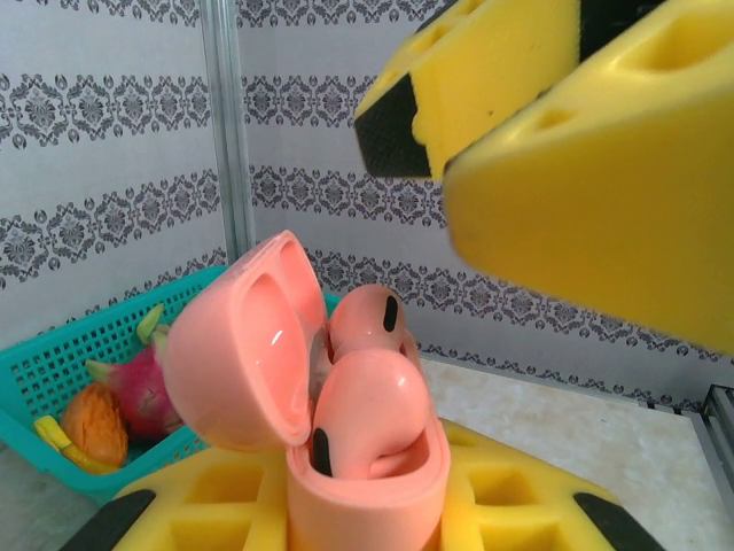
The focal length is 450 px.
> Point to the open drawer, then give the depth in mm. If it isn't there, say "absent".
absent
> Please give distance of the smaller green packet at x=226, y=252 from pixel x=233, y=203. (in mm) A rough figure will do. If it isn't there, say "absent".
absent
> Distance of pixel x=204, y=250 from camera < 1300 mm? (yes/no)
Yes
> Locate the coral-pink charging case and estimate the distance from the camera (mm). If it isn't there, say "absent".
x=368, y=471, 58 mm
